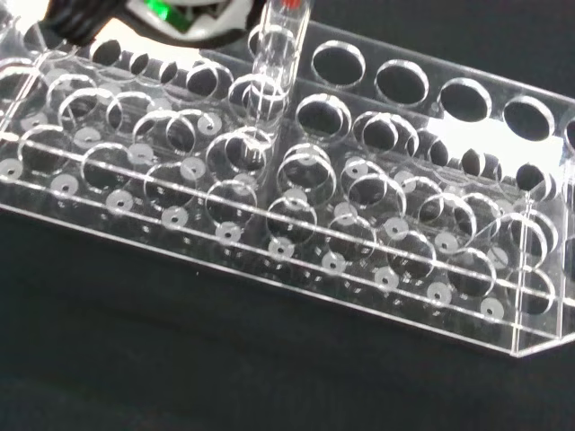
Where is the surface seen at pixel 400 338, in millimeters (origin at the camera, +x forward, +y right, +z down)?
(236, 47, 52)

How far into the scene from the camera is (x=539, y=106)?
0.207 metres

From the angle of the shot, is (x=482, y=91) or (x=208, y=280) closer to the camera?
(x=482, y=91)

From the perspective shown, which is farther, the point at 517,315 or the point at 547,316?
the point at 517,315

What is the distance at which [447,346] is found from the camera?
0.238m

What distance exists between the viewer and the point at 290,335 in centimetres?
22.9

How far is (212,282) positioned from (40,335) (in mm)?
69

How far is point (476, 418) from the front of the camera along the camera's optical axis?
0.228m

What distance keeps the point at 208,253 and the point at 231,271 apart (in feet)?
0.041

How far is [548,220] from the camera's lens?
0.232 meters

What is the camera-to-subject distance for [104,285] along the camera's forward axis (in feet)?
0.742

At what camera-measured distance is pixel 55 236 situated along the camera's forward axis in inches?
9.09

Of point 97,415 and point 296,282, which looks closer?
point 97,415

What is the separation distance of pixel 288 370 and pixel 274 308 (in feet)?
0.085

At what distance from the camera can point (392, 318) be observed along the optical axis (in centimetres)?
23.7

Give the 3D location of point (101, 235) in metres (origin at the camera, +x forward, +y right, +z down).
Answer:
(0.233, -0.080, 0.008)
